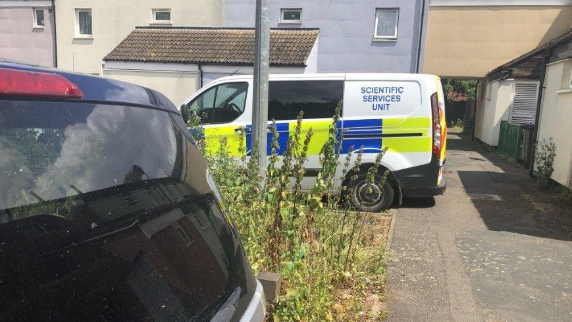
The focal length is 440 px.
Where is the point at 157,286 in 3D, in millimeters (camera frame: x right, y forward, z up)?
(-348, 1195, -340)

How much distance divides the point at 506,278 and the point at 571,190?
4570 millimetres

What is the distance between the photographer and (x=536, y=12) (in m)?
18.9

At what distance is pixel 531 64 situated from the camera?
16296 mm

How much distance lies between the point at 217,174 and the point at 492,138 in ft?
51.6

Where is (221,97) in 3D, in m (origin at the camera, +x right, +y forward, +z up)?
(-1.09, 7.43, 1.06)

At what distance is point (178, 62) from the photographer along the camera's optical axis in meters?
15.3

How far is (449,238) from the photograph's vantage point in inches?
237

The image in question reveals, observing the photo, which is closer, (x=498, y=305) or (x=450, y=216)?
(x=498, y=305)

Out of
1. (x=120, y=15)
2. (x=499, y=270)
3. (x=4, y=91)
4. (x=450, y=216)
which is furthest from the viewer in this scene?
(x=120, y=15)

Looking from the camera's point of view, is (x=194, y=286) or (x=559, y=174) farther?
(x=559, y=174)

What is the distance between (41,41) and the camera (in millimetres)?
20868

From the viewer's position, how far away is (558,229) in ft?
21.5

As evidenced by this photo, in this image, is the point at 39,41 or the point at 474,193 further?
the point at 39,41

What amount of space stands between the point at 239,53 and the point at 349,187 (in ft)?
31.6

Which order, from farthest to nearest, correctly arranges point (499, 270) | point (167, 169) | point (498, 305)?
point (499, 270)
point (498, 305)
point (167, 169)

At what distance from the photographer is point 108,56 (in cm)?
1549

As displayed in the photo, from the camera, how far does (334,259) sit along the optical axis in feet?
13.5

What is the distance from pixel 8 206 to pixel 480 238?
19.8ft

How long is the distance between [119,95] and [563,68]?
10.5 m

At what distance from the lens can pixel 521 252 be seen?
5498 millimetres

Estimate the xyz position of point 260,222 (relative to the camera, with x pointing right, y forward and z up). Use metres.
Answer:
(-0.22, 3.72, -0.51)

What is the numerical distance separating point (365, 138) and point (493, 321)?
3686mm
